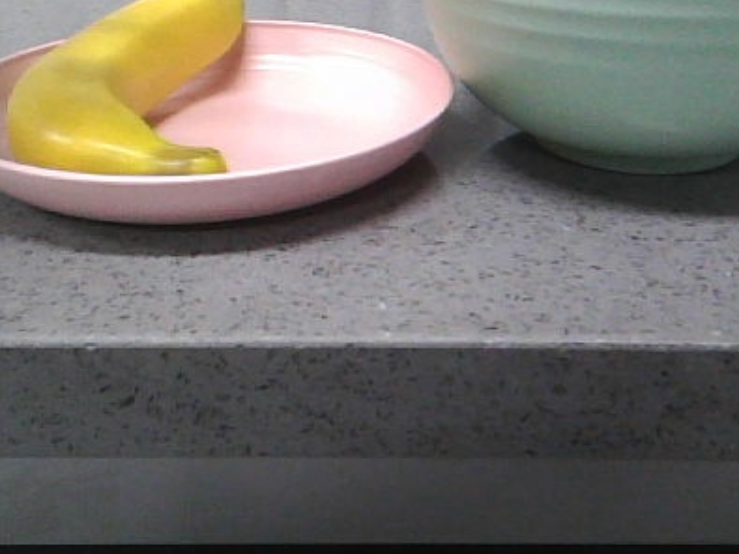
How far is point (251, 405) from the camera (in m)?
0.259
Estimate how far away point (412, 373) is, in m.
0.254
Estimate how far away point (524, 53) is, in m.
0.304
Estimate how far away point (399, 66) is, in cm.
42.2
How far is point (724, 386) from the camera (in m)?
0.255
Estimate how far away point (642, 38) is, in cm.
28.2
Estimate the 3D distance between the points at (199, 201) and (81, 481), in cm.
9.8
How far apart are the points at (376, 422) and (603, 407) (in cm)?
6.4
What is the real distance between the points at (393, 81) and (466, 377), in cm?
20.0
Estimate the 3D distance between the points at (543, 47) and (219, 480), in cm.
17.3
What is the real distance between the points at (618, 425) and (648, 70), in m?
0.110
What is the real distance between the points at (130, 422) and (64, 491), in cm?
5.5
